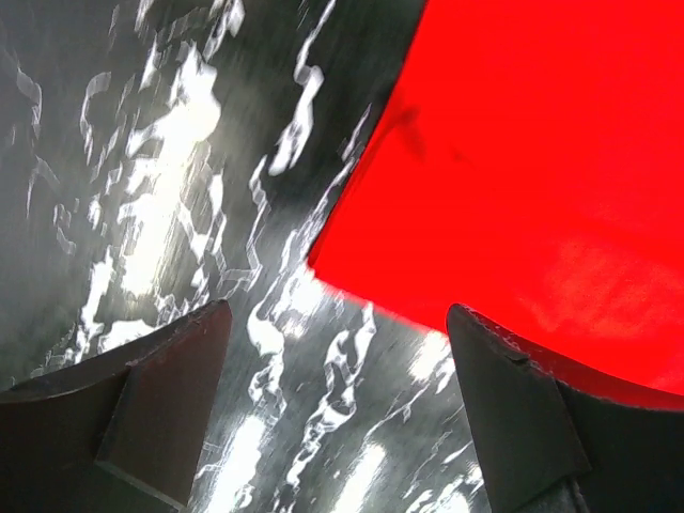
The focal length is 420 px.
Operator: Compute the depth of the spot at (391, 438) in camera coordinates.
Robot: ~302 mm
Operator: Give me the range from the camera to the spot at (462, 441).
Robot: ~312 mm
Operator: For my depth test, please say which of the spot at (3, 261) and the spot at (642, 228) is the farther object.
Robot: the spot at (642, 228)
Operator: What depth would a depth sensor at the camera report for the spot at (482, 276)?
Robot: ~261 mm
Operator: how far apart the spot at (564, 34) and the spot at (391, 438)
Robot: ~275 mm
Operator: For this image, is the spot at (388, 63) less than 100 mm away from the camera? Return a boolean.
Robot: false
